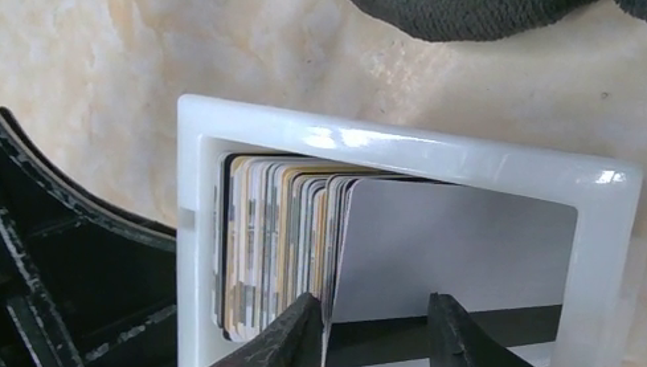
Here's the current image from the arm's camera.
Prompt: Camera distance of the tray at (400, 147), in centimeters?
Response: 13.0 centimeters

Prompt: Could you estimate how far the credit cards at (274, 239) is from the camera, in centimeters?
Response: 15.7 centimeters

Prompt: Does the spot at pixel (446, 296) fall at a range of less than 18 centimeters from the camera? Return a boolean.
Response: True

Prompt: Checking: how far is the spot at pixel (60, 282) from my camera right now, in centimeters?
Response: 17.8 centimeters

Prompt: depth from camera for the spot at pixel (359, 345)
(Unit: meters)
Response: 0.138 meters

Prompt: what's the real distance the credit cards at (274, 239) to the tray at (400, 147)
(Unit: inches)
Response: 1.8 inches

